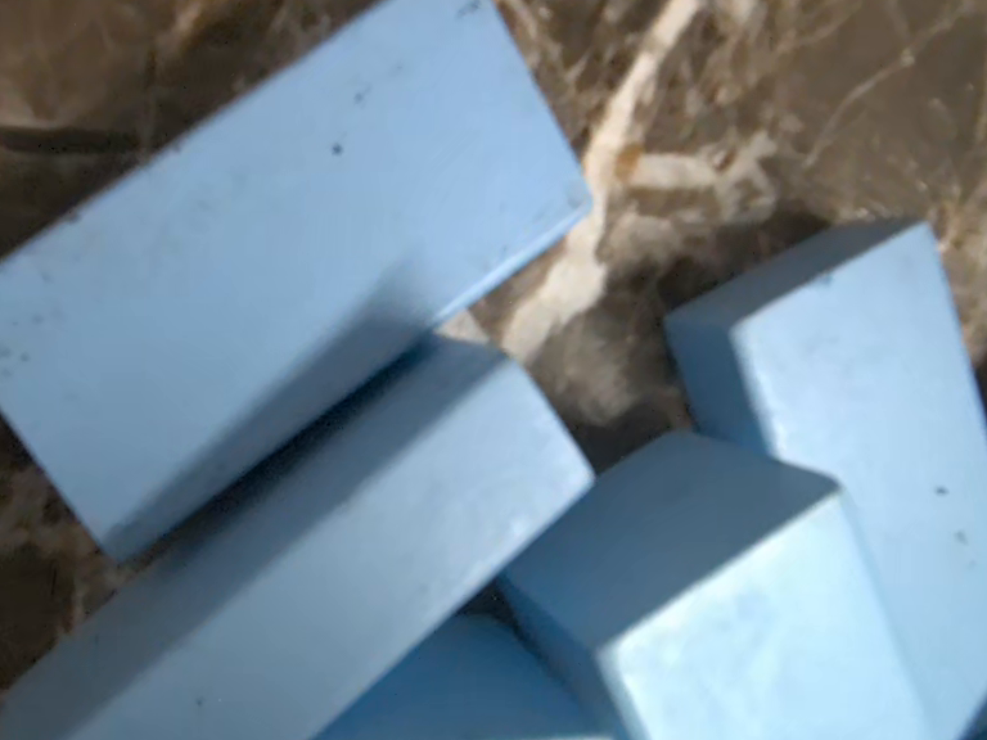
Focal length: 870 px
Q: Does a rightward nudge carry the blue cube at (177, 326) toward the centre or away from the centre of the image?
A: Toward the centre
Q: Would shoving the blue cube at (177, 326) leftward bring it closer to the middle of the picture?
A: No
